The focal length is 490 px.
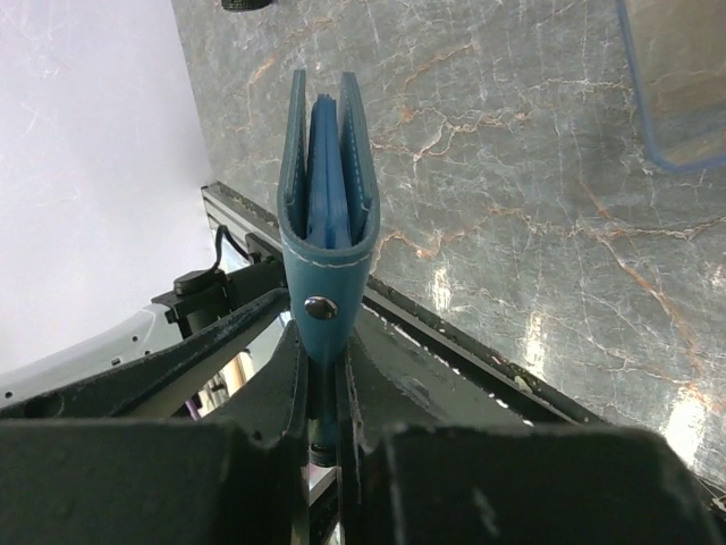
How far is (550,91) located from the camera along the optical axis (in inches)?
8.54

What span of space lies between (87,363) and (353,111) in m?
0.425

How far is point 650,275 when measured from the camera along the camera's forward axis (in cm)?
20.8

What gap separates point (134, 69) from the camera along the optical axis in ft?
2.213

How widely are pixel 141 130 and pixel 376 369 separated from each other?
0.729m

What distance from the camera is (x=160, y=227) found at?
77.6cm

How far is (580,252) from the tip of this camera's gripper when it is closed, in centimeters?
14.1

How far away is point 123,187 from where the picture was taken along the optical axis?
72.3cm

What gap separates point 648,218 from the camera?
0.657 ft

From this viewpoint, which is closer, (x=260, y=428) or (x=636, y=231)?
(x=260, y=428)

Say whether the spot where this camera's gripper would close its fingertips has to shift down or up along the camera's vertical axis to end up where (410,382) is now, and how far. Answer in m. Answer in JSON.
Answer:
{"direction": "down", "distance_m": 0.073}

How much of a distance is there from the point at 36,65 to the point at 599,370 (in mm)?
727

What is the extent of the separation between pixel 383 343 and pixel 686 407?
246 millimetres

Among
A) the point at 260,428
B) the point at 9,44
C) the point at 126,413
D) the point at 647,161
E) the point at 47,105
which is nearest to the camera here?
the point at 260,428

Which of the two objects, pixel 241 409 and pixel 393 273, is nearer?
pixel 241 409

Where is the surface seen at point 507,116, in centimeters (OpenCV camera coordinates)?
(6.9, -7.5, 24.0)

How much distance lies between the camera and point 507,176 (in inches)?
9.94

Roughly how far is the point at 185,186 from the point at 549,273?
66.3 centimetres

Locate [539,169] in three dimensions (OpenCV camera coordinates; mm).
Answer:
(82, -48, 236)

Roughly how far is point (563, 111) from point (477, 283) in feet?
0.377

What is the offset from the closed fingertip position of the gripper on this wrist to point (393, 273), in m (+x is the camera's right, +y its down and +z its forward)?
(0.034, -0.017, 0.229)

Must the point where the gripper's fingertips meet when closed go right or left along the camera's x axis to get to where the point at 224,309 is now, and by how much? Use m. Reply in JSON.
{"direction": "left", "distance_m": 0.139}

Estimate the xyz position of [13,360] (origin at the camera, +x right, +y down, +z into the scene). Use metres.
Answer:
(-0.543, 0.137, 0.719)

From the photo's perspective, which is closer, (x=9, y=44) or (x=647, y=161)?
(x=647, y=161)

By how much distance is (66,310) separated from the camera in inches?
29.06

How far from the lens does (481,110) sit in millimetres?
252

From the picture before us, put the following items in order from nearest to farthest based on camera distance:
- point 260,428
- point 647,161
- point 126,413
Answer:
point 260,428, point 126,413, point 647,161
